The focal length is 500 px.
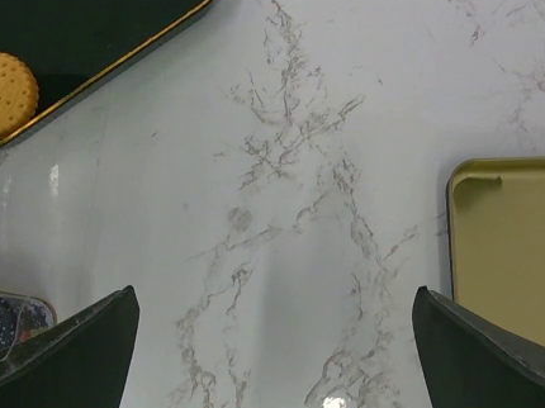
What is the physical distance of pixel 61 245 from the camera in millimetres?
266

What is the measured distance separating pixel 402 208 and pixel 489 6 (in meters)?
0.134

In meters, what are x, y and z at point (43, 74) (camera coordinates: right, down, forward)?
(-0.128, -0.072, 0.282)

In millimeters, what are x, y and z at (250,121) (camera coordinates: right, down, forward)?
(-12, -46, 280)

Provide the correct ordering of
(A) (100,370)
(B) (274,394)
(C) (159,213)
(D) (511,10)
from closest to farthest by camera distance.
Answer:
(A) (100,370), (B) (274,394), (C) (159,213), (D) (511,10)

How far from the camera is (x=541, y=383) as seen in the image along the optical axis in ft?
0.253

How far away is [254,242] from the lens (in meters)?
0.265

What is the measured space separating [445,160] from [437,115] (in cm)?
2.6

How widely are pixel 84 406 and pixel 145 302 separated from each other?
153 millimetres

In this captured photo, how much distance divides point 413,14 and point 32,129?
22.3 cm

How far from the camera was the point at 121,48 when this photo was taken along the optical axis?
285 mm

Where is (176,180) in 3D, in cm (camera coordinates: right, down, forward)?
(-5.2, -1.2, 27.3)

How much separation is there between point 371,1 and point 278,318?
190 millimetres

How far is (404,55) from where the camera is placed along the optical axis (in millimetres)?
288

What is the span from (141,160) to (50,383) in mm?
194

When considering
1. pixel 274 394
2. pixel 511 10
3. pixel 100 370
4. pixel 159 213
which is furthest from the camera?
pixel 511 10

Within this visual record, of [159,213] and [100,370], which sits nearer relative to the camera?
[100,370]

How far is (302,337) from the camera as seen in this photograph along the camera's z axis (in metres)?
0.255

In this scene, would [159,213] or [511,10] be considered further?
[511,10]

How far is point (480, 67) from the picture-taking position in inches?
11.29

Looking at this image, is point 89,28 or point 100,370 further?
point 89,28

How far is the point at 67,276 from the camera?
26.2cm

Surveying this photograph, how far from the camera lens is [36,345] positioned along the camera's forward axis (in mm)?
100
